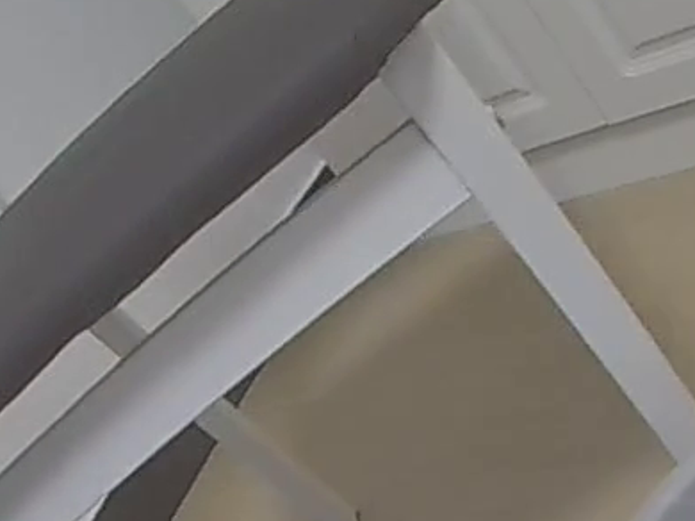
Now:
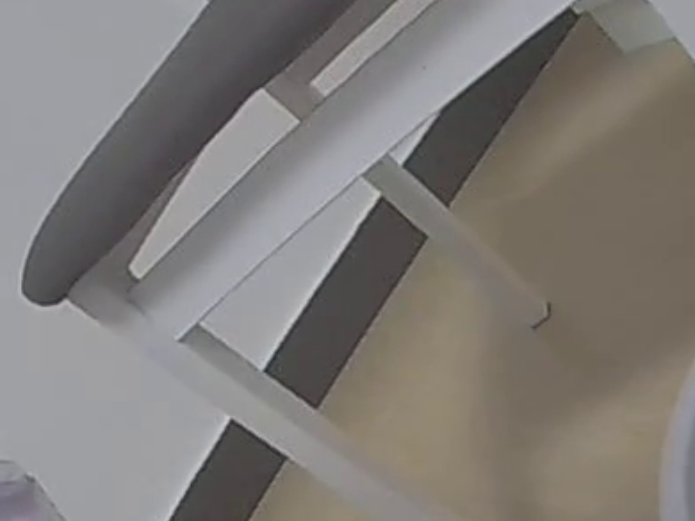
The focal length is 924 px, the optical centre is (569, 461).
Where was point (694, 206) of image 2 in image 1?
[503, 403]
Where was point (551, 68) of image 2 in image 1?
hidden
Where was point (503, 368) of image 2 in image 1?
out of view
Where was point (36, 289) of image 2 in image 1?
out of view
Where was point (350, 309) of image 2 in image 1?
out of view
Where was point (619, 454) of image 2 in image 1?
out of view
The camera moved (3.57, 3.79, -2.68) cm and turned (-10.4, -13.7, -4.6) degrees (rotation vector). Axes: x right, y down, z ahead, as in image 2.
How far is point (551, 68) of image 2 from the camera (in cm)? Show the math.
In image 1: hidden, so can't triangulate
Estimated depth ≈ 135.2 cm
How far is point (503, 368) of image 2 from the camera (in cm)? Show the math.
In image 1: out of view, so can't triangulate
Estimated depth ≈ 95.2 cm
